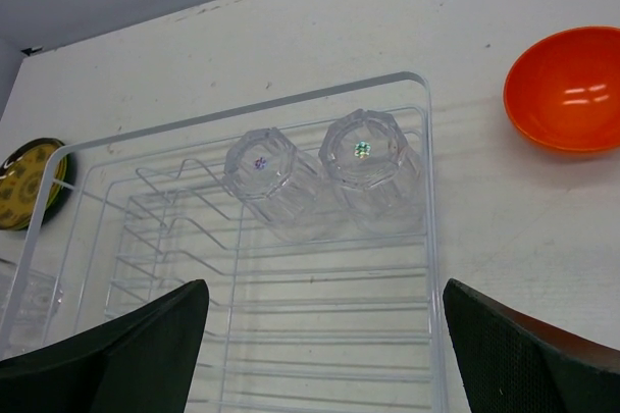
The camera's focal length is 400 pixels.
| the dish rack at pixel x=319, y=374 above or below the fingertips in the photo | below |
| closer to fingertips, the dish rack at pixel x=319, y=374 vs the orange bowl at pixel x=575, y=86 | the dish rack |
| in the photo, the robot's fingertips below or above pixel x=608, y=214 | below |
